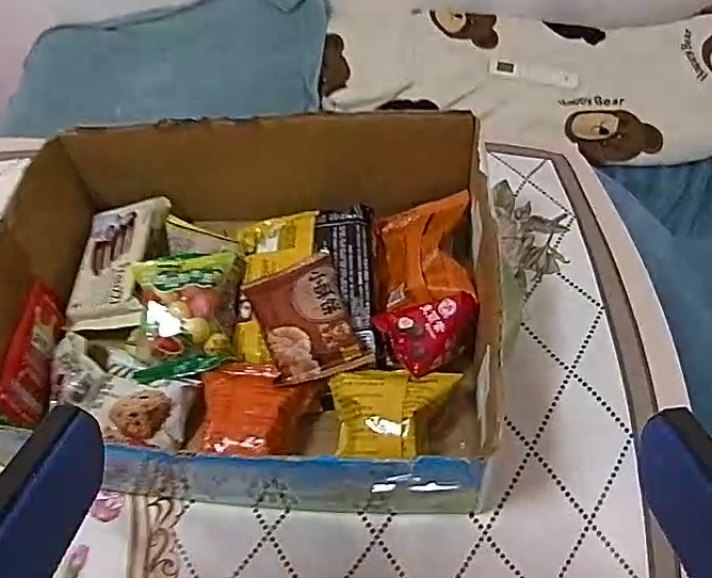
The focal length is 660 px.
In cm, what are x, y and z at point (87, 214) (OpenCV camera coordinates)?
(-24.1, -6.3, 55.9)

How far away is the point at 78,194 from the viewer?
54.7 cm

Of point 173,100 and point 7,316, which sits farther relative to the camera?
point 173,100

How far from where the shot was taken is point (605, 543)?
392mm

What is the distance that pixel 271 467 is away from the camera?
0.35 meters

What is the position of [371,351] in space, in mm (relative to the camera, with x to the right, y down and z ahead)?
(11, 44, 462)

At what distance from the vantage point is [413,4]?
134.3cm

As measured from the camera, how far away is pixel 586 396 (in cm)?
45.5

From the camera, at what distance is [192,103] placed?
1264mm

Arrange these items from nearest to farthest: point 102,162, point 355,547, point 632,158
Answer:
1. point 355,547
2. point 102,162
3. point 632,158

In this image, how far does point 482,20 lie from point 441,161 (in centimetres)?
94.5

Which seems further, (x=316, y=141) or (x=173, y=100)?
(x=173, y=100)

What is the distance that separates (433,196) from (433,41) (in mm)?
883

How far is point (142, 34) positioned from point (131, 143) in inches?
38.12

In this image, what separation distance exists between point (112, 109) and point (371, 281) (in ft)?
3.28

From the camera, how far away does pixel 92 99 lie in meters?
1.28

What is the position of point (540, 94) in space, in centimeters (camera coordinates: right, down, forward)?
(36.8, -38.0, 123.5)

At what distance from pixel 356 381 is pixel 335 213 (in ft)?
0.52

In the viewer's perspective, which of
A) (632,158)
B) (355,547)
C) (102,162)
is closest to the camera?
(355,547)

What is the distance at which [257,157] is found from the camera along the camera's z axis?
1.752 feet

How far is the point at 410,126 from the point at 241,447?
268 millimetres

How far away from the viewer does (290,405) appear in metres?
0.45

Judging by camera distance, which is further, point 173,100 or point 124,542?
point 173,100
